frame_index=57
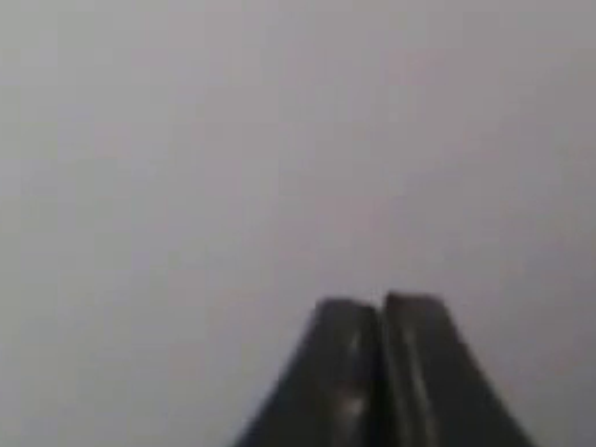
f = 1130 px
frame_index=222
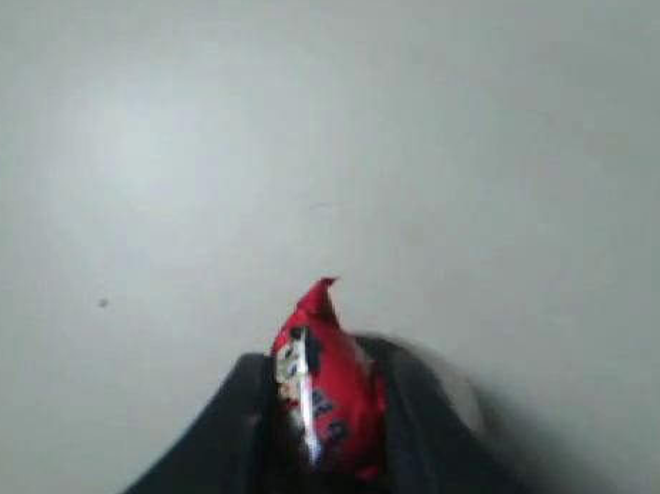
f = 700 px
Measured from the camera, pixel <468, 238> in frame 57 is 807mm away.
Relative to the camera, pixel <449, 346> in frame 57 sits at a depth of 103mm.
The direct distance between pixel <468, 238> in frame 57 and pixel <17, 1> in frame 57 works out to 350mm.
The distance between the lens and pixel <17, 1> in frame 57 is 766mm.
